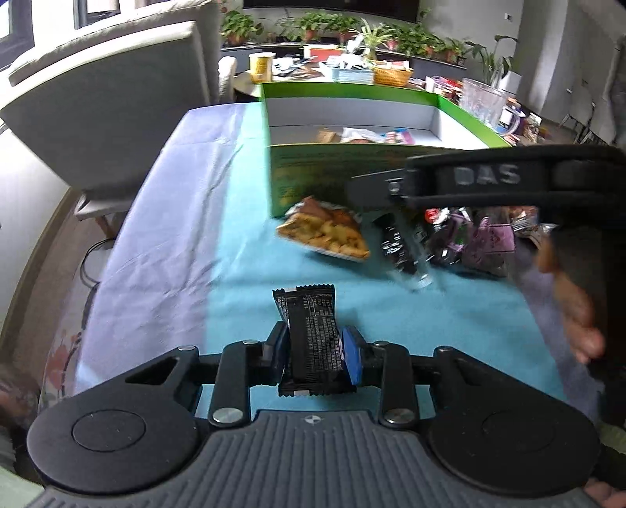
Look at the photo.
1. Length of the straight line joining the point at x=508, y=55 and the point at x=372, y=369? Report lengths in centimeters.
Roughly 384.1 centimeters.
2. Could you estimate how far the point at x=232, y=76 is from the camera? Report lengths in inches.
Roughly 32.0 inches.
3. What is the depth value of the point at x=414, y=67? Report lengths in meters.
Roughly 2.155 meters.
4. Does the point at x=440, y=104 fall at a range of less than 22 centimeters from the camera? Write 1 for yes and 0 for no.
0
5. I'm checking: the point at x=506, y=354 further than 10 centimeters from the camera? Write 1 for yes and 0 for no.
1
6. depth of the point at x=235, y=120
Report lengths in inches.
Roughly 15.5 inches.
